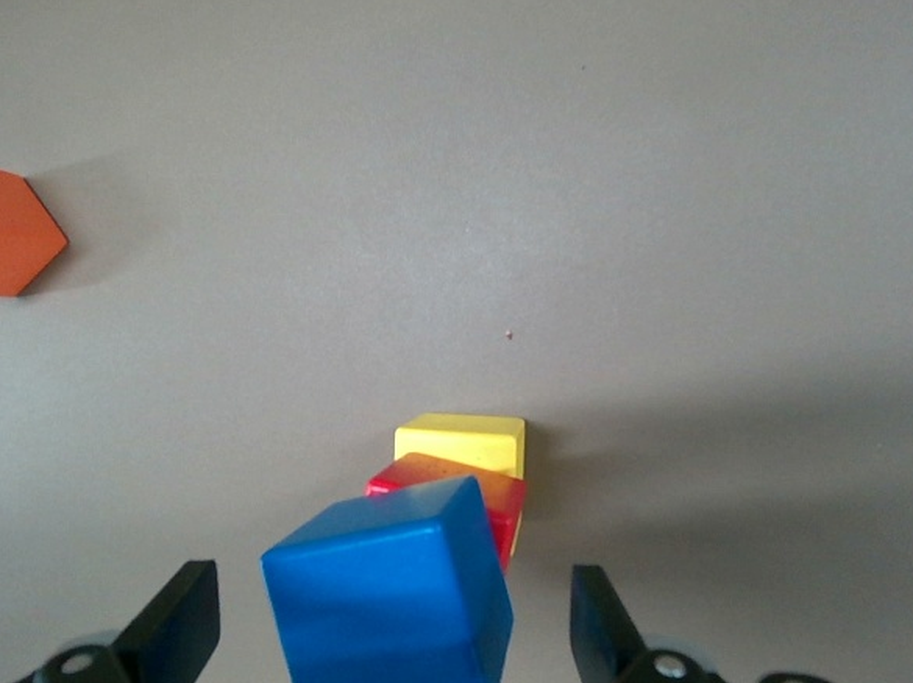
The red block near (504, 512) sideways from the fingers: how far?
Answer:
33 millimetres right
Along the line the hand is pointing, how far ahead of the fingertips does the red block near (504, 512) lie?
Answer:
approximately 39 millimetres
